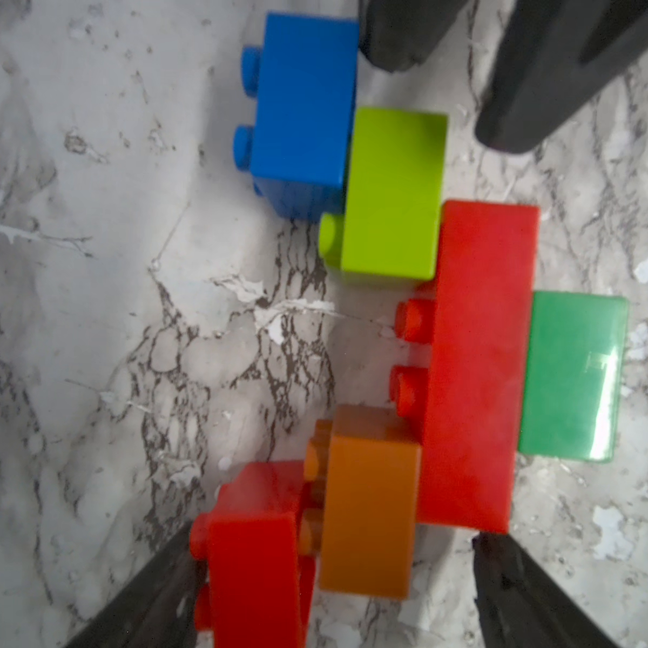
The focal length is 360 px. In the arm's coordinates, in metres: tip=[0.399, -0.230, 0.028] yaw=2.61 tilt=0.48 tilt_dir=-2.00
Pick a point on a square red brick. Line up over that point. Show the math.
Square red brick: pixel (258, 560)
Spot straight below the gripper: (338, 536)
Error right in the picture ≈ -0.014 m
Error up in the picture ≈ 0.007 m, ignoring height (the point only appears below the landing spot because of the viewpoint)
Picture right, in the arm's axes = (cos(yaw), sin(yaw)) = (cos(2.61), sin(2.61)) = (-0.862, 0.507)
Picture up, in the arm's axes = (-sin(yaw), cos(yaw)) = (-0.507, -0.862)
Move = error right * picture right + error up * picture up = -0.014 * (-0.862, 0.507) + 0.007 * (-0.507, -0.862) = (0.009, -0.013) m
Goal = tip + move = (0.399, -0.230) + (0.009, -0.013) = (0.408, -0.243) m
Distance to move = sqrt(0.009^2 + (-0.013)^2) = 0.016 m
Lined up before the move (within 0.02 m)? 0.016 < 0.02, so yes
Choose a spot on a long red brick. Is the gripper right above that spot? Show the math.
Long red brick: pixel (477, 359)
Spot straight below the gripper: (338, 536)
Error right in the picture ≈ 0.031 m
Error up in the picture ≈ 0.045 m
Picture right, in the arm's axes = (cos(yaw), sin(yaw)) = (cos(2.61), sin(2.61)) = (-0.862, 0.507)
Picture up, in the arm's axes = (-sin(yaw), cos(yaw)) = (-0.507, -0.862)
Move = error right * picture right + error up * picture up = 0.031 * (-0.862, 0.507) + 0.045 * (-0.507, -0.862) = (-0.050, -0.023) m
Goal = tip + move = (0.399, -0.230) + (-0.050, -0.023) = (0.349, -0.253) m
Distance to move = sqrt((-0.050)^2 + (-0.023)^2) = 0.055 m
Lined up (within 0.02 m)? 0.055 >= 0.02, so no
